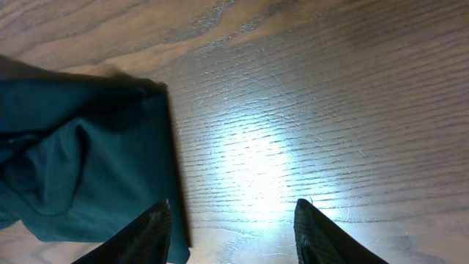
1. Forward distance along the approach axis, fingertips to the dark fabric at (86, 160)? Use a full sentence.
Along the gripper's pointing direction, the dark fabric at (86, 160) lies ahead of the fingertips by 12.1 centimeters.
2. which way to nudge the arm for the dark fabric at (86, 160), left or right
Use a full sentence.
Relative to the gripper, the dark fabric at (86, 160) is on the left.
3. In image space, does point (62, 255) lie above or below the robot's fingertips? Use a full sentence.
Point (62, 255) appears below the robot's fingertips in the photo.
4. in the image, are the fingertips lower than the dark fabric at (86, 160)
Yes.
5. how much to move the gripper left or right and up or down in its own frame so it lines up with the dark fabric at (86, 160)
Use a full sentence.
It's 14.0 centimeters to the left and 4.9 centimeters down in the gripper's frame.
